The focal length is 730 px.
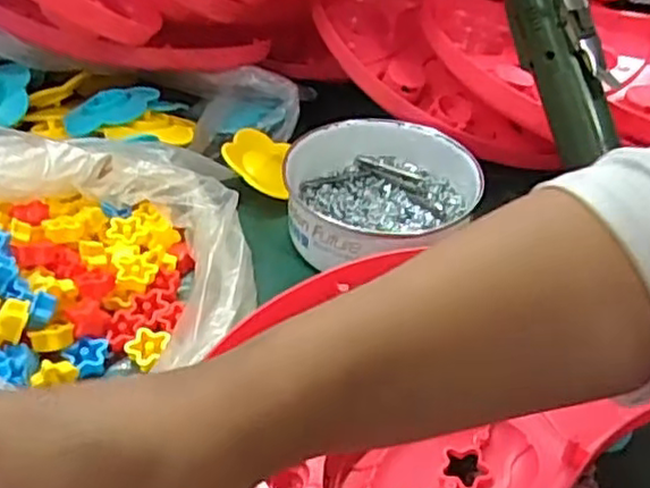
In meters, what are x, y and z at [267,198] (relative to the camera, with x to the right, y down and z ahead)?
(-0.044, -0.035, 0.575)

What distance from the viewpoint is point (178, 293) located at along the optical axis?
517 millimetres

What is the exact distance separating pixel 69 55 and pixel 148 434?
1.544 feet

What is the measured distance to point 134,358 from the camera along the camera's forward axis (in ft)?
1.48

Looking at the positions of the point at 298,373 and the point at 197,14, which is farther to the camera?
the point at 197,14

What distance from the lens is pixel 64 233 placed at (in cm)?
49.6

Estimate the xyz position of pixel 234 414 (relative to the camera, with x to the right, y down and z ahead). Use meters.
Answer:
(-0.026, 0.049, 0.208)

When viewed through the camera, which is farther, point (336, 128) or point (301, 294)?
point (336, 128)

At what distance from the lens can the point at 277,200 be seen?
1.894 ft

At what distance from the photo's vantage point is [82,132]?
23.03 inches

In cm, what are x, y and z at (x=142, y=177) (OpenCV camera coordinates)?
(-12.7, -4.6, 52.4)

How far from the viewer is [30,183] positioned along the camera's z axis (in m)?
0.48

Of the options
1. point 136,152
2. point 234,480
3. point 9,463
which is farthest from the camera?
point 136,152

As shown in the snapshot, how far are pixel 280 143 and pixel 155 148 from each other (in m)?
0.12

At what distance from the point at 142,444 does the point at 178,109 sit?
1.588ft

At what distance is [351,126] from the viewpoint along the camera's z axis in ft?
1.92

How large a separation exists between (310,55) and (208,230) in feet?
0.76

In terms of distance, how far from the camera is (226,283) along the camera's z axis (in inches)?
18.50

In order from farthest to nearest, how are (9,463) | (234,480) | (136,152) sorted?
1. (136,152)
2. (234,480)
3. (9,463)

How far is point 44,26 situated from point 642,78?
0.47 m

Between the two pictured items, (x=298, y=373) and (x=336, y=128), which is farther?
(x=336, y=128)

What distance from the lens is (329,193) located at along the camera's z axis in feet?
1.92

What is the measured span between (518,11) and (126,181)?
0.29 m
